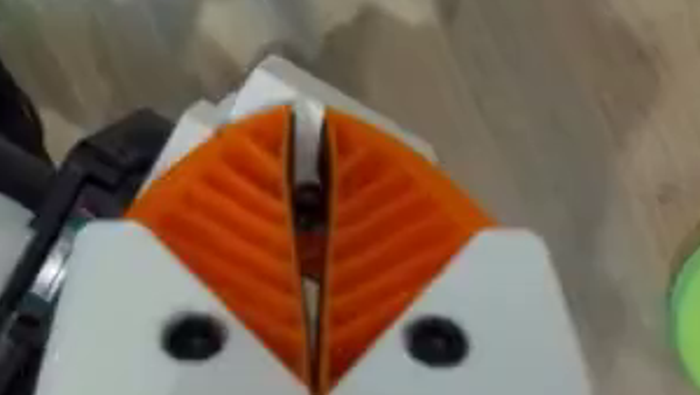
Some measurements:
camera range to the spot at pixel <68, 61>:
388 millimetres
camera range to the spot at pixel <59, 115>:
397 millimetres
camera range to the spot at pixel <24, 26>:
385 millimetres
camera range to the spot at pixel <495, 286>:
129 millimetres
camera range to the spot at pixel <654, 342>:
391 millimetres
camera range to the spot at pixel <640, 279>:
383 millimetres
